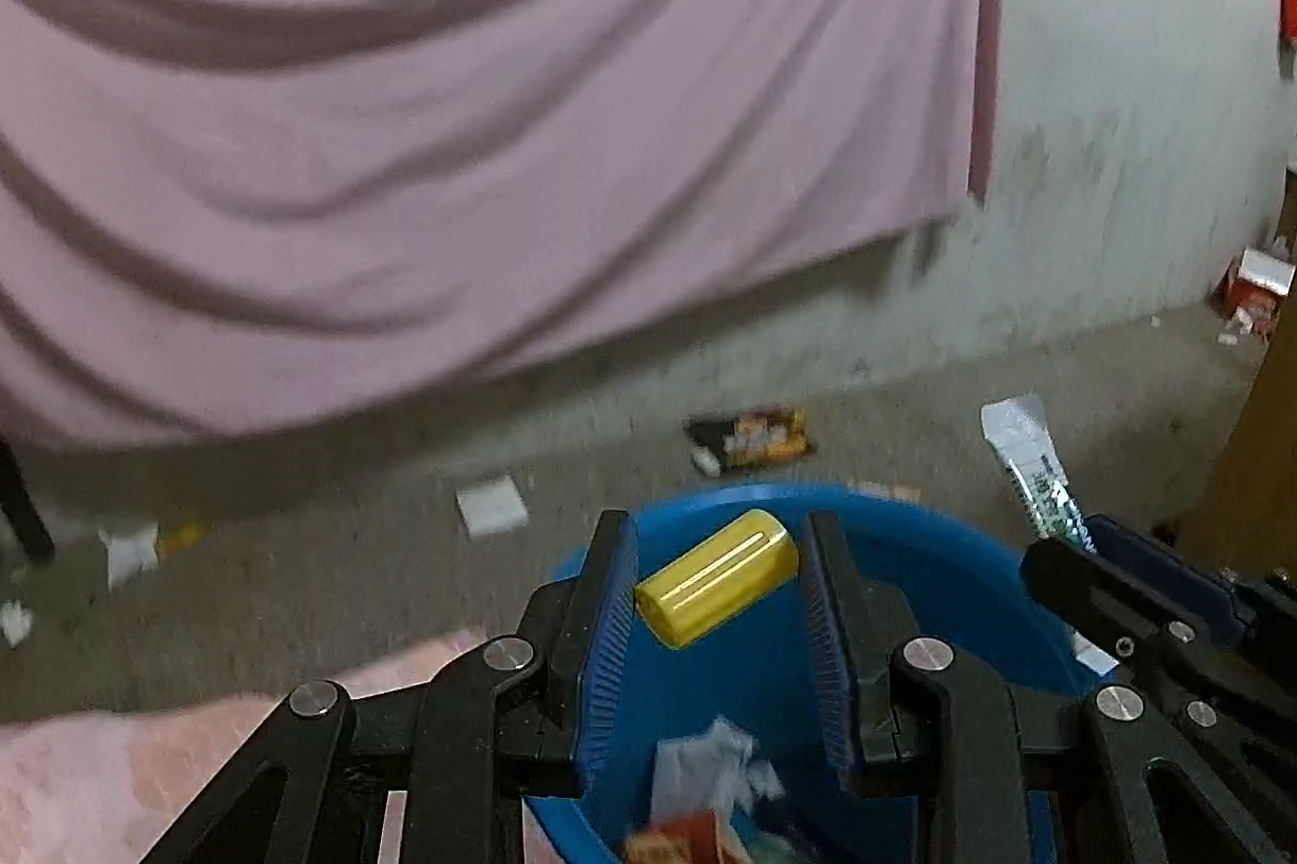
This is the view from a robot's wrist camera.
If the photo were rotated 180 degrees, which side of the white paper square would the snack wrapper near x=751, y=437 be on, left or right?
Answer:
Left
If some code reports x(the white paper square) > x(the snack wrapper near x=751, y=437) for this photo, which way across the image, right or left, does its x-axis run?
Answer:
Left
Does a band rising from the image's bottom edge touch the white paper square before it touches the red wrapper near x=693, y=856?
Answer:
No
